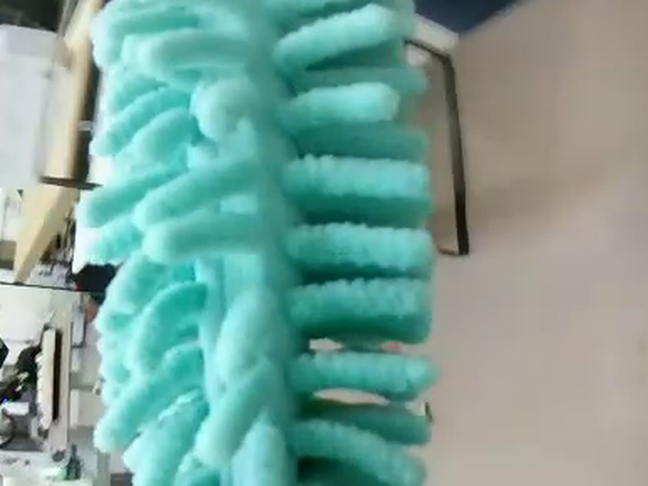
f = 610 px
less depth (the surface at (243, 139) vs the surface at (64, 79)): the surface at (243, 139)
